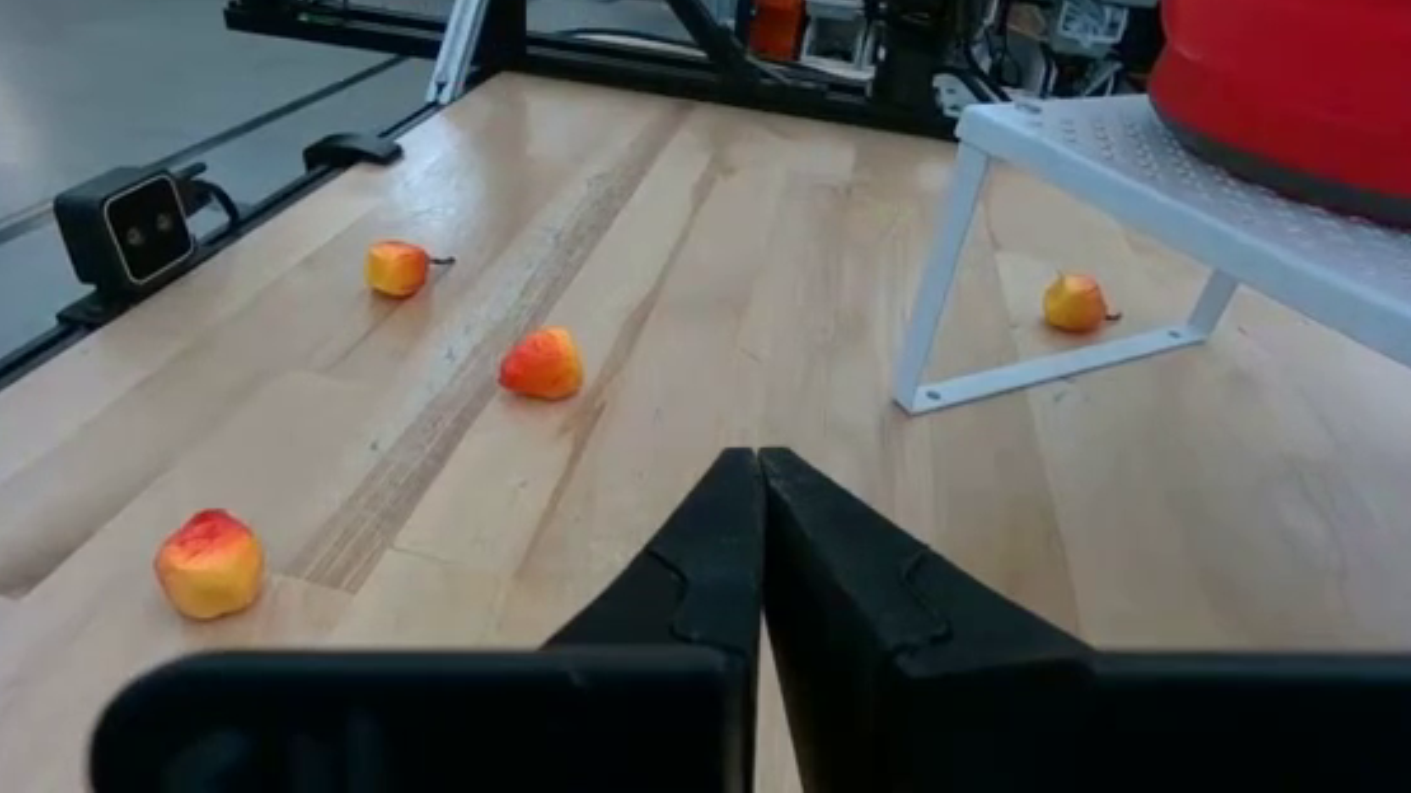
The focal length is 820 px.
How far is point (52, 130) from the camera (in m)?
2.55
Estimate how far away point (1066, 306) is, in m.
0.44
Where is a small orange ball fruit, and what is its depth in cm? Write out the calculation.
Position in the image: (207, 562)
Opposite edges: (178, 529), (244, 605)
Apparent size = sqrt((244 - 178)^2 + (605 - 529)^2) = 101 px
True size: about 3.1 cm
Distance from the camera = focal length * true size / apparent size = 820 * 3.1 / 101 = 25.2 cm
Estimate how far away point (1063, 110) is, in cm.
30.4
